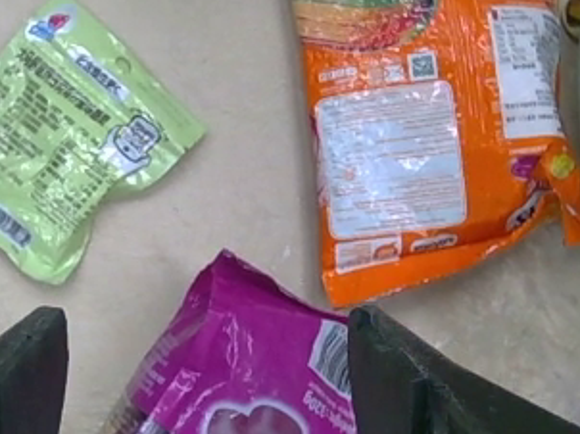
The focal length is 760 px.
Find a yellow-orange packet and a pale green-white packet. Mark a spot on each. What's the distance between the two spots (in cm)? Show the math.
Yellow-orange packet: at (444, 158), depth: about 32.1 cm
Pale green-white packet: at (70, 125), depth: about 32.0 cm
Gap across the image: about 16.0 cm
Depth gap = 32.1 - 32.0 = 0.1 cm
Straight-line distance = sqrt(gap across the image^2 + depth gap^2) = sqrt(16.0^2 + 0.1^2) = 16.0 cm
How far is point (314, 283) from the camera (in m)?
0.340
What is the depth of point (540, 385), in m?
0.349
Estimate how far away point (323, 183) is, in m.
0.328
